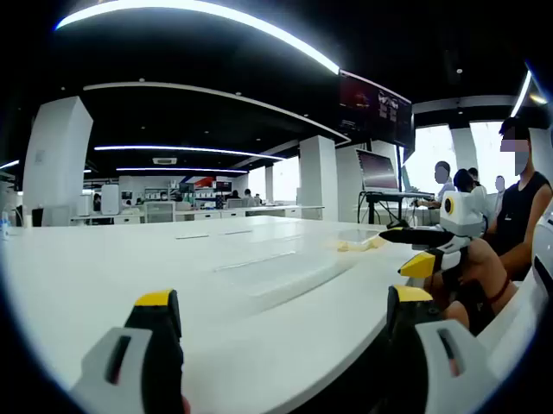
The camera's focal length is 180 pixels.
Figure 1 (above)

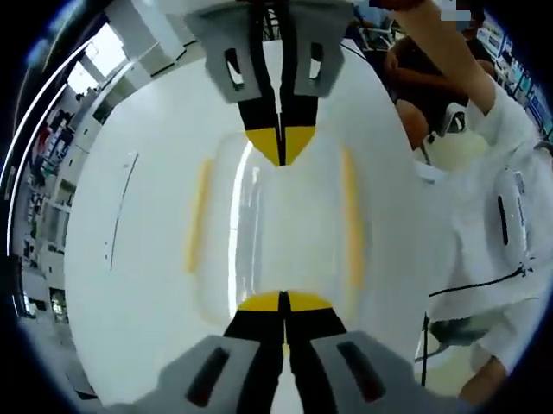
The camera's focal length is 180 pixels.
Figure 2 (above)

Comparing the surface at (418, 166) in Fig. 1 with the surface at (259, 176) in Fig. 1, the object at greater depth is the surface at (259, 176) in Fig. 1.
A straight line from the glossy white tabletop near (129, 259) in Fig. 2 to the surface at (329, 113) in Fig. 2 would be 0.42 m long.
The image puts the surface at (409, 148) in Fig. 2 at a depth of 0.21 m.
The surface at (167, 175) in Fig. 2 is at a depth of 0.27 m.
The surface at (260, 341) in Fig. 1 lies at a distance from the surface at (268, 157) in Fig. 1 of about 5.13 m.
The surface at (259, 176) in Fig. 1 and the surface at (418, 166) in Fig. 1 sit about 4.45 m from each other.
